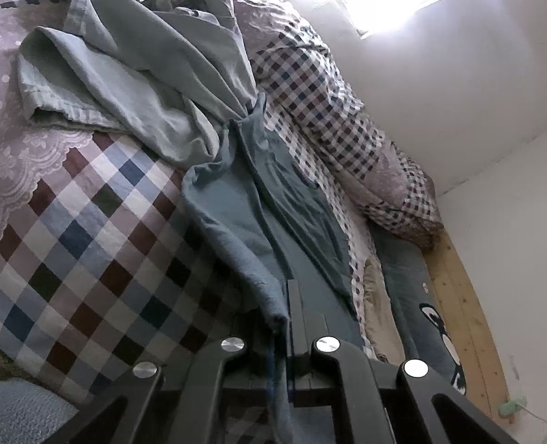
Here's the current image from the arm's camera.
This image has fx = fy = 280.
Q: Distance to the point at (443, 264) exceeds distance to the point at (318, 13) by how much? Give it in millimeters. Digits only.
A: 236
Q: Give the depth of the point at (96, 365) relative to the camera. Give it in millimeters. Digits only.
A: 194
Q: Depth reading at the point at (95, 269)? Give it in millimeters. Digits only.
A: 206
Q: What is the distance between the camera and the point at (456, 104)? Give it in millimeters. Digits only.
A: 1310
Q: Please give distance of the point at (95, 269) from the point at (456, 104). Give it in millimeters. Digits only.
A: 1801
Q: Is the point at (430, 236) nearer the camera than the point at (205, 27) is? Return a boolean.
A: false
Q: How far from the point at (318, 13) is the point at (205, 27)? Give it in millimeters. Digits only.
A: 1072
